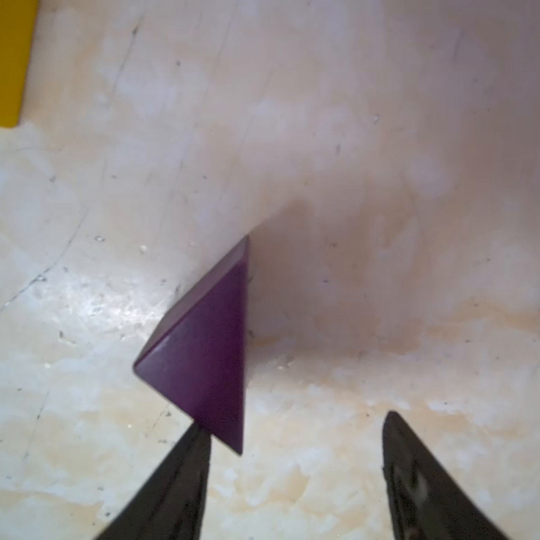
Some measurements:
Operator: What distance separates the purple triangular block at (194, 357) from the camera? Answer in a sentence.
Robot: Measured from the camera, the purple triangular block at (194, 357) is 0.083 m away.
